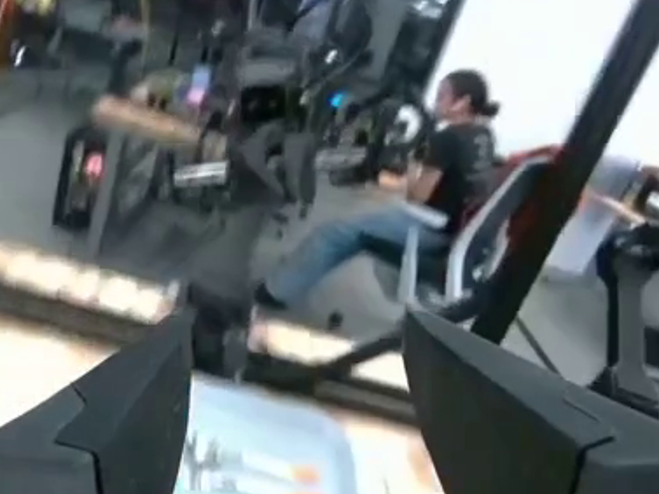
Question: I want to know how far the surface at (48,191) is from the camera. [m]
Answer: It's 3.05 m away.

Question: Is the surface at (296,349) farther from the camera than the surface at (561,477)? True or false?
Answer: True.

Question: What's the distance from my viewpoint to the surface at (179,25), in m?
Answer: That's 4.03 m.

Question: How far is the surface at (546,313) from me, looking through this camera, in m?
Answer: Maybe 4.32 m.

